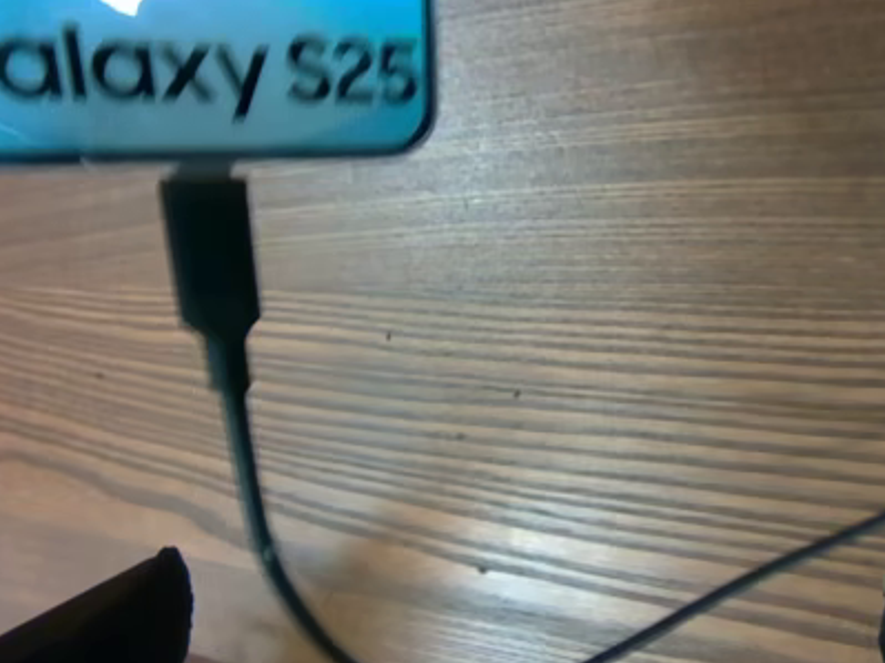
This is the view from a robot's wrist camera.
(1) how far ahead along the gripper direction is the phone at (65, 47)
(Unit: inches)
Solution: About 1.0 in.
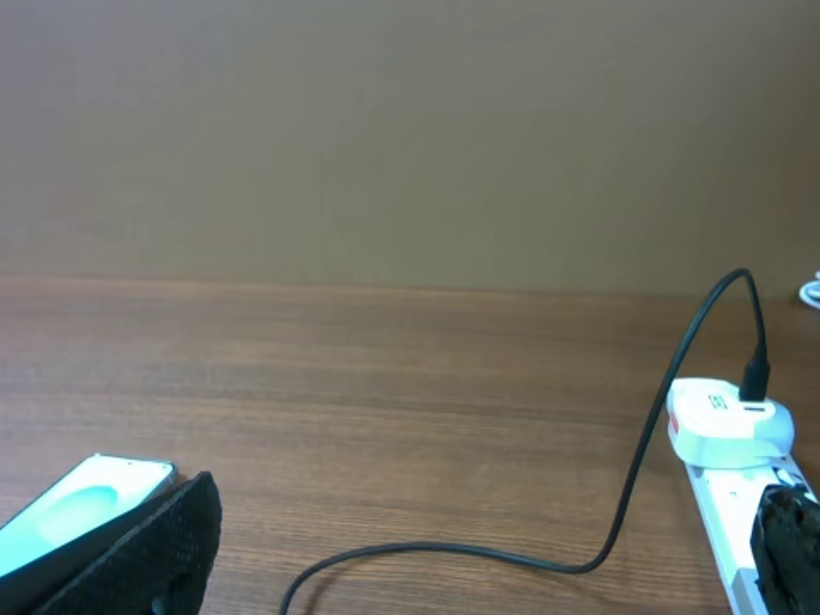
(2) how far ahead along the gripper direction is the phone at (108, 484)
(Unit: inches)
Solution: About 7.6 in.
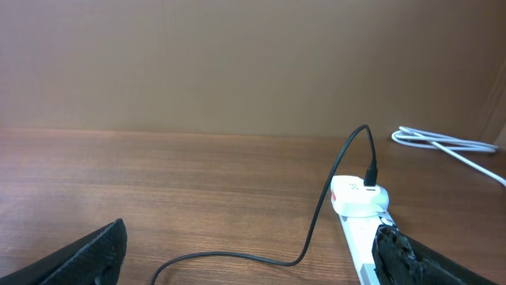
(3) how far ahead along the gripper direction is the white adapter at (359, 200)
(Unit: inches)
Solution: About 7.8 in.
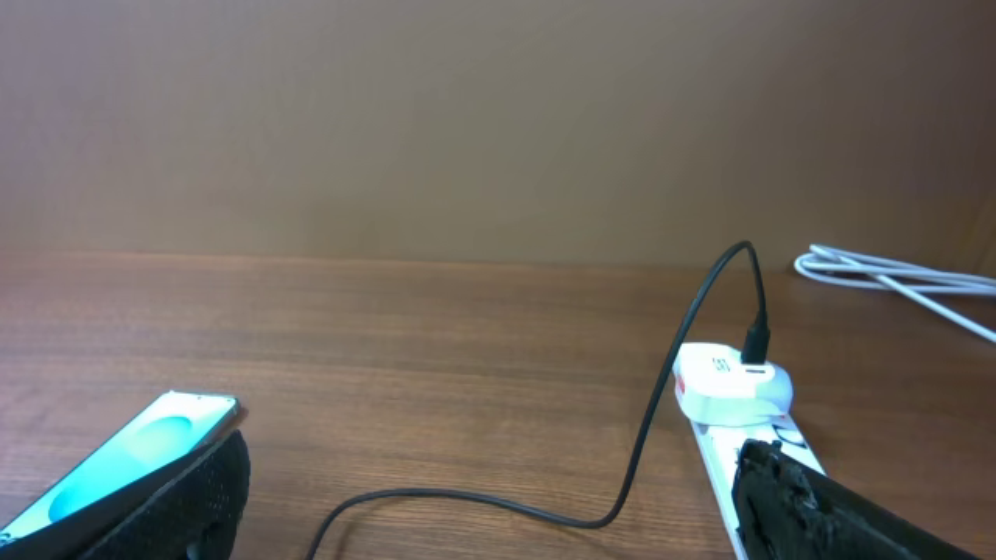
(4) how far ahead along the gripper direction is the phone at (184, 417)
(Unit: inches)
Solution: About 8.7 in.
